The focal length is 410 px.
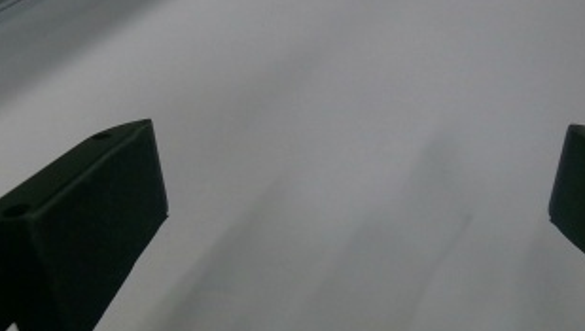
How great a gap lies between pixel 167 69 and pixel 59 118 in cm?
4.1

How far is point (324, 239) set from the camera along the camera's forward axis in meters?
0.128

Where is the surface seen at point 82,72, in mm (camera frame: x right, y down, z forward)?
(-79, -35, 162)

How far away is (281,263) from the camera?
125mm

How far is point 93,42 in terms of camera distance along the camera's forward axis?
0.169 meters

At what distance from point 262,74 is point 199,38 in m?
0.032

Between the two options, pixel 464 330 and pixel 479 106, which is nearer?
pixel 464 330

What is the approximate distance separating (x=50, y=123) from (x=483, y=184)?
152 mm

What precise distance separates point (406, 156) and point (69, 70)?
5.13 inches

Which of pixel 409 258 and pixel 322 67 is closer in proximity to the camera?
pixel 409 258

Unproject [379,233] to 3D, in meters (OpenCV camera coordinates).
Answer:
(0.027, 0.021, 0.128)

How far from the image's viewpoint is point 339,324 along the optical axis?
117 mm

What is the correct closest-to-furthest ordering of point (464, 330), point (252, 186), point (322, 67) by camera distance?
1. point (464, 330)
2. point (252, 186)
3. point (322, 67)

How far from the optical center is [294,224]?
0.429 ft

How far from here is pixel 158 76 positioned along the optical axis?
0.160 m

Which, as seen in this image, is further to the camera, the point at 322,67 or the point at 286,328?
the point at 322,67

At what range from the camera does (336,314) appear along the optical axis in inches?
4.63

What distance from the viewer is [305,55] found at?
0.531 feet

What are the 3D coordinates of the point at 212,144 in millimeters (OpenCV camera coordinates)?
(-27, -7, 145)

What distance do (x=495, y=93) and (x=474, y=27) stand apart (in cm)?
3.5

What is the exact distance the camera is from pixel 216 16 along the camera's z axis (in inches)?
6.82

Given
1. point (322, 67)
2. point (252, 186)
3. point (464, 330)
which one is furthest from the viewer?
point (322, 67)

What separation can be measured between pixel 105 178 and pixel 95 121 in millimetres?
86
